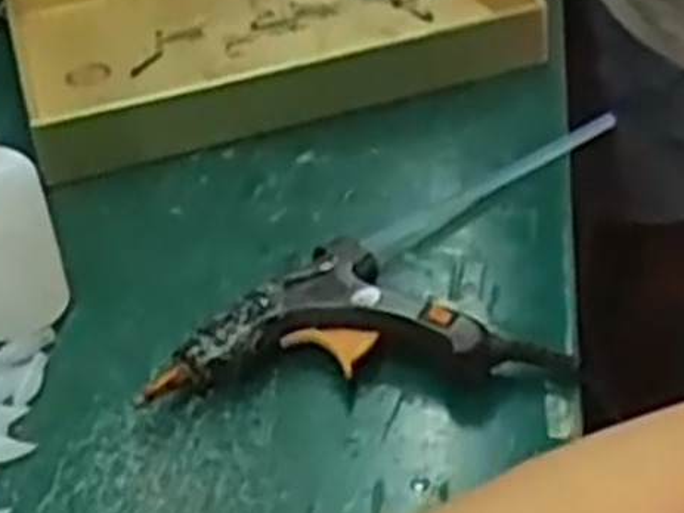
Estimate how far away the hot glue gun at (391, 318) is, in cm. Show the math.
Opposite edges: (143, 388), (576, 365)
Real size ≈ 18.9 cm
Size in the image = √((576 − 143)² + (388 − 365)²) = 434 px
Focal length ≈ 1150 px
Distance from the camera = focal length × real size / size in the image = 1150 × 18.9 / 434 = 50.1 cm
